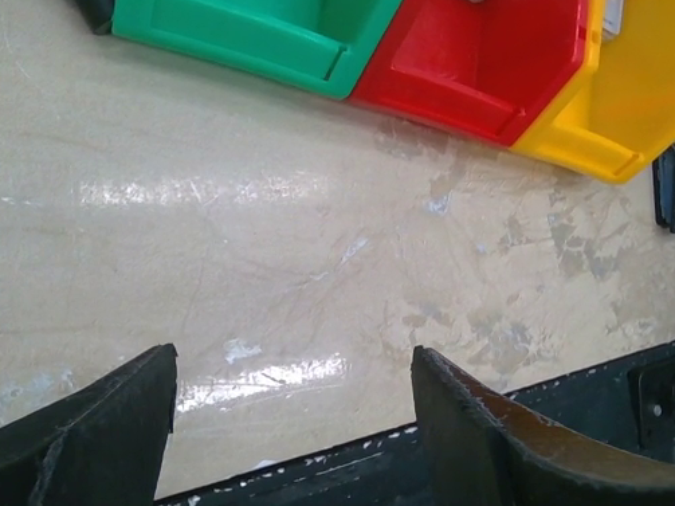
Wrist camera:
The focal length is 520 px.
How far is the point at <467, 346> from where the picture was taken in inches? Relative to the camera, the point at <467, 346> sits at a depth of 14 inches.
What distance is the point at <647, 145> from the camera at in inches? In camera coordinates, the point at <647, 145> has a depth of 15 inches.
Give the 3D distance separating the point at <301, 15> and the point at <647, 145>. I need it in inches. Going straight from the point at <301, 15> to the point at <647, 145> covers 10 inches.
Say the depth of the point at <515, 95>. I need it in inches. Relative to the camera, the point at <515, 95> sits at a depth of 13 inches.
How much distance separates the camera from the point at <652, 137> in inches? The point at <652, 137> appears at a camera distance of 15 inches.
